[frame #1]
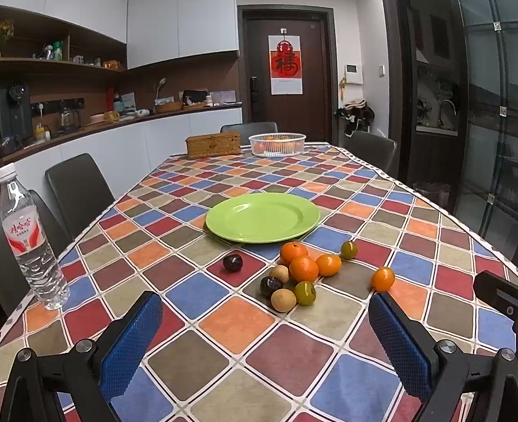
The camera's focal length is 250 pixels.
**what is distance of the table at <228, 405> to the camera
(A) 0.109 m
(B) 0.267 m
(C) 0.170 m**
(C)

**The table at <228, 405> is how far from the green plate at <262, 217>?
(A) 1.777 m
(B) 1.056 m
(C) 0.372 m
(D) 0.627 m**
(C)

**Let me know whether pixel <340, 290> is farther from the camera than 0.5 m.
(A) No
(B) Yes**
(A)

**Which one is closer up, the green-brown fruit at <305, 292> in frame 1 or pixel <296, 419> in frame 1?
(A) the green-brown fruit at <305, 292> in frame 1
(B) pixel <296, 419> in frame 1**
(B)

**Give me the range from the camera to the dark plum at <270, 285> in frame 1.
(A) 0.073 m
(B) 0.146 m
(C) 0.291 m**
(C)

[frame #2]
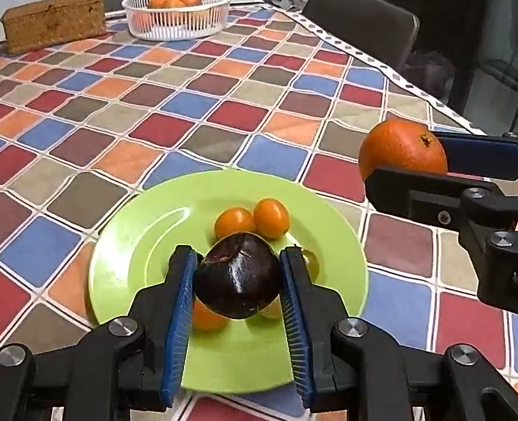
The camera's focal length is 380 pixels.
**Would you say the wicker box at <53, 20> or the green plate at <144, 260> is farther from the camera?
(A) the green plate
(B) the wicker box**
(B)

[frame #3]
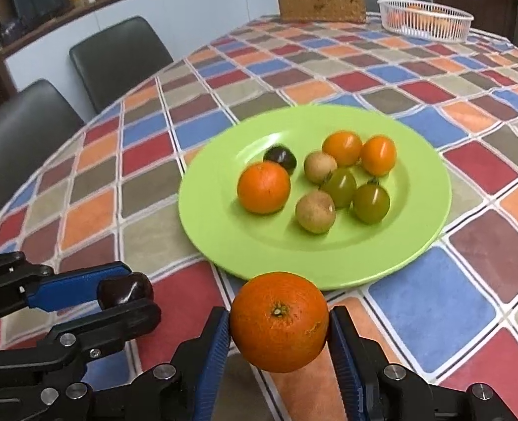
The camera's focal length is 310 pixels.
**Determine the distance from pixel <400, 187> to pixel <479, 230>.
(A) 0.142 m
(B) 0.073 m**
(B)

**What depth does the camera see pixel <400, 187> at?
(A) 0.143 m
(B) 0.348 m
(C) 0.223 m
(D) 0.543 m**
(C)

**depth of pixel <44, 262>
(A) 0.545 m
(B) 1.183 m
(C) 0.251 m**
(C)

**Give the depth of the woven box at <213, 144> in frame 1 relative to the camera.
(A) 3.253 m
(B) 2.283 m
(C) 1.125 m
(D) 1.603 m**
(C)

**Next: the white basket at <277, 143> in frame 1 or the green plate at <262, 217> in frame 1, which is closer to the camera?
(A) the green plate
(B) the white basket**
(A)

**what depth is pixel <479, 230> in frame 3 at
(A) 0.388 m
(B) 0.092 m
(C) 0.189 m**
(C)

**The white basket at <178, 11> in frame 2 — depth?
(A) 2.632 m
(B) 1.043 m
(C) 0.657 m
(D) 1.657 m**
(C)

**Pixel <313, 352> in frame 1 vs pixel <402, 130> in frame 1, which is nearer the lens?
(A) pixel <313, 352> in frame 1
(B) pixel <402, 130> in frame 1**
(A)

